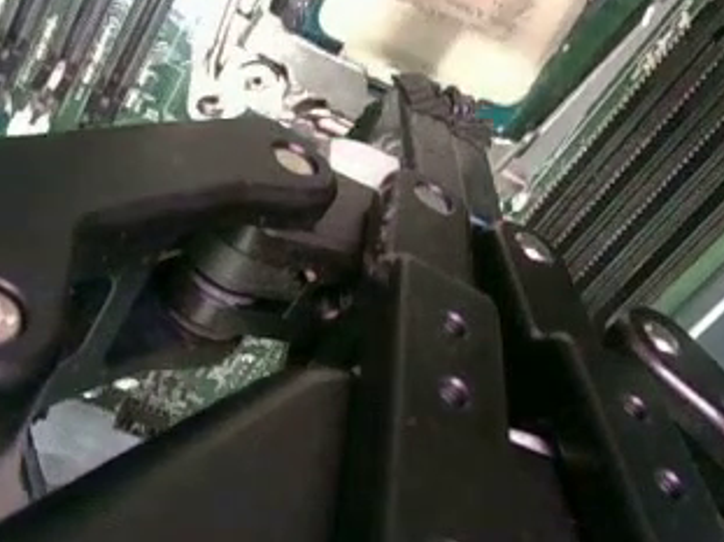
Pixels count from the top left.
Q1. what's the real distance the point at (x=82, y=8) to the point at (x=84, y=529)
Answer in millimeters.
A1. 130 mm.

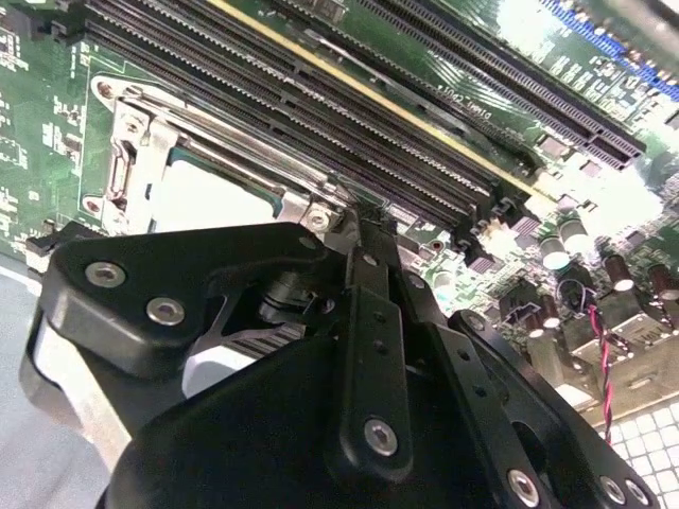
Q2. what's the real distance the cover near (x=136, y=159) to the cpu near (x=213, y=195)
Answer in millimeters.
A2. 31 mm.

